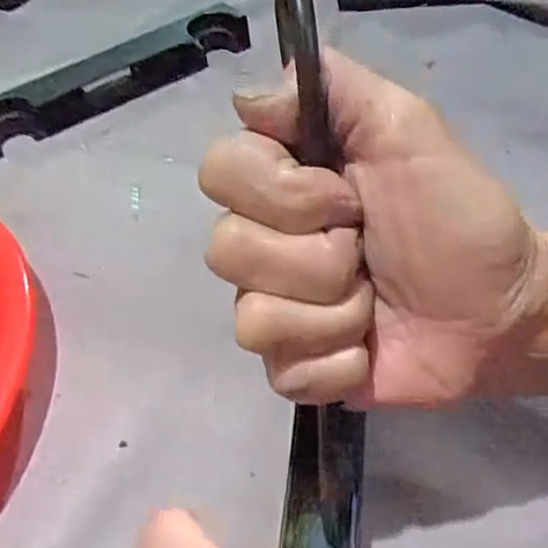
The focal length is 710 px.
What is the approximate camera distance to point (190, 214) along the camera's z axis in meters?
0.382

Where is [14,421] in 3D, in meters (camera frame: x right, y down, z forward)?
(-0.113, 0.064, 0.305)

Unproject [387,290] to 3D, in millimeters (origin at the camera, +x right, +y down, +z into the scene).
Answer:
(32, 5, 200)

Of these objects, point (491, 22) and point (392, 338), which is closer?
point (392, 338)

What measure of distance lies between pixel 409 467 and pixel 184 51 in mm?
316

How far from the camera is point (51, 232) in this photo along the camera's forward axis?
0.372 m

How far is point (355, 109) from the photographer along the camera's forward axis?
0.616 ft

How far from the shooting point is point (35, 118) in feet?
1.433

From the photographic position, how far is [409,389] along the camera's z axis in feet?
0.683

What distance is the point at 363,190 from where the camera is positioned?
0.630ft

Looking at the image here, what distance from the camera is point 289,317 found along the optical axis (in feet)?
0.629

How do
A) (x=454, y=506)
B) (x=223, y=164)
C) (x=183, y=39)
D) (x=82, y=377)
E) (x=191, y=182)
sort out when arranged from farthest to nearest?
1. (x=183, y=39)
2. (x=191, y=182)
3. (x=82, y=377)
4. (x=454, y=506)
5. (x=223, y=164)

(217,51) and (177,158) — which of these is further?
(217,51)

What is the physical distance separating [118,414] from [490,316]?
16.6 cm

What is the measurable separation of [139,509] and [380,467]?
9.1 cm

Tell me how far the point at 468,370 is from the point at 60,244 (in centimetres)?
23.7

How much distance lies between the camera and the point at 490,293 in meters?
0.192

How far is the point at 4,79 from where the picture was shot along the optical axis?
0.506 metres

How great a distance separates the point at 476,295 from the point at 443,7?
0.354 meters

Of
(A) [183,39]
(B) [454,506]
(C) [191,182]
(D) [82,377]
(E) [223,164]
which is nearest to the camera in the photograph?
(E) [223,164]

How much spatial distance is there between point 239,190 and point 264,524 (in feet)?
0.418

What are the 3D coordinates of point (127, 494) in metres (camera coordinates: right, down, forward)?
(-0.055, 0.083, 0.266)

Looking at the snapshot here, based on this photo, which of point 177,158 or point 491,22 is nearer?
point 177,158
